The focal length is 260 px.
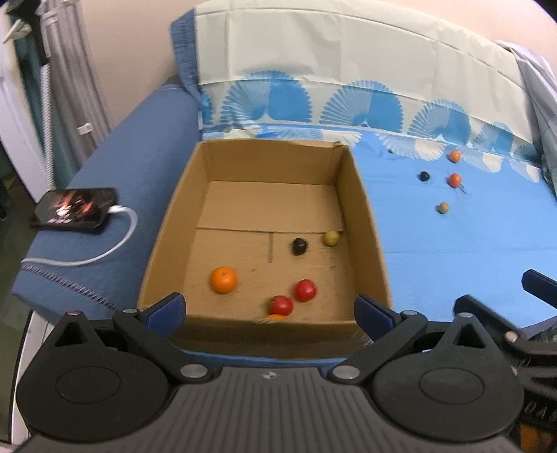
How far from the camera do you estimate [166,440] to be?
0.110 feet

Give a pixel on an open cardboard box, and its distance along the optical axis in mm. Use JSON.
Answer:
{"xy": [362, 223], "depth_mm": 365}

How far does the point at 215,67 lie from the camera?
0.587 m

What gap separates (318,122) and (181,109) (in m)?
0.387

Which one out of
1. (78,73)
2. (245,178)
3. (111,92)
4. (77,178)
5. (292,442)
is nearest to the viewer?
(292,442)

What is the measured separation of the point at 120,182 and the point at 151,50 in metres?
0.680

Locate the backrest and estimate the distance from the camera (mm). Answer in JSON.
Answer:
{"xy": [348, 70], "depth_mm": 597}

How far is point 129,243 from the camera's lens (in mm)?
315

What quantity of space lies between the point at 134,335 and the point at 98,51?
110.4 cm

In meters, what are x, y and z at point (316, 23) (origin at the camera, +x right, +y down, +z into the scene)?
(0.121, -0.559, 0.515)

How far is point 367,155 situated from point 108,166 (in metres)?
0.599

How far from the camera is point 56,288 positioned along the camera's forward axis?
0.223 meters

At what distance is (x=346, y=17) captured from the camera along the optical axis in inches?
19.53

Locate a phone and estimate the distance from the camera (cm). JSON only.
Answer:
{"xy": [75, 208], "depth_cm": 28.5}

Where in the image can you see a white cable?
(134,219)

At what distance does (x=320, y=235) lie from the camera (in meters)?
0.441

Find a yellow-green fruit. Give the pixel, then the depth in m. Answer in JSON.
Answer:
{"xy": [443, 208], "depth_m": 0.494}

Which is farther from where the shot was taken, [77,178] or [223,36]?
[223,36]

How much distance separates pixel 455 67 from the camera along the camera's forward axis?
1.760 ft

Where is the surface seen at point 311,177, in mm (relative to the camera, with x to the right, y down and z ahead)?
(81, -112, 508)

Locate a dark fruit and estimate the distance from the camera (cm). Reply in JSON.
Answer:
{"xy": [423, 176], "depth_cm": 56.4}

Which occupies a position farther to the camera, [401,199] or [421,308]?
[401,199]

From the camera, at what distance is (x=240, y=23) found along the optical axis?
1.691ft
